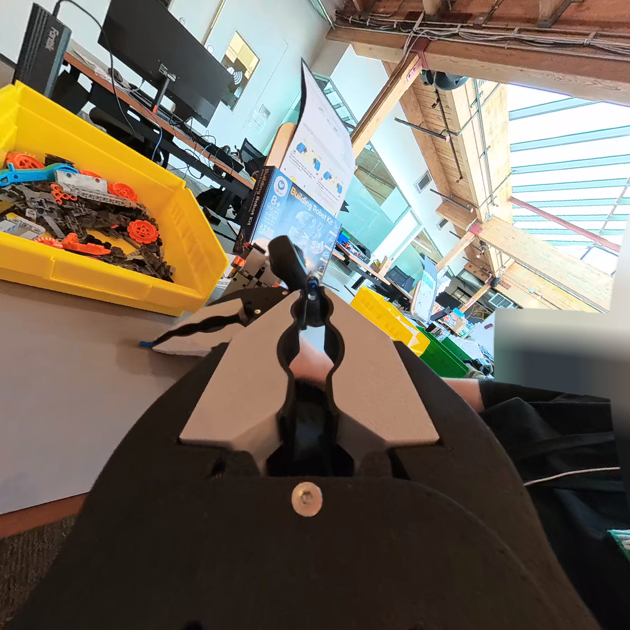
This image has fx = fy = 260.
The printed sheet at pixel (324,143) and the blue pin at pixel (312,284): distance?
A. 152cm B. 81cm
B
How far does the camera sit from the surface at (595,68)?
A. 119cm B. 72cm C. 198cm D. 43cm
C
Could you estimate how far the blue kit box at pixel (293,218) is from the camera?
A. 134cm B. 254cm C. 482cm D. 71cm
D
